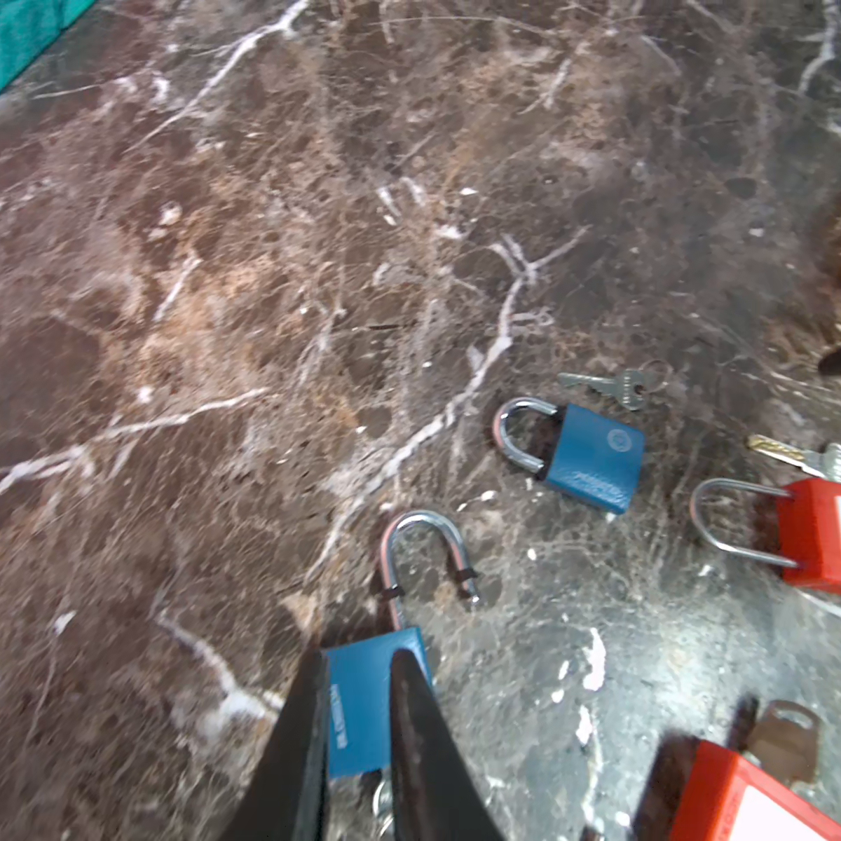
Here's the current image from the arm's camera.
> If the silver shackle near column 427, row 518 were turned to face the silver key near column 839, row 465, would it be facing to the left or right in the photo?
Right.
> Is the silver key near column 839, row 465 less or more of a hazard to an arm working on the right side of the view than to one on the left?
More.
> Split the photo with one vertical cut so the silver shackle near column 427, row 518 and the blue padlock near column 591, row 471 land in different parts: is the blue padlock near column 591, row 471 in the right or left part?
Right.
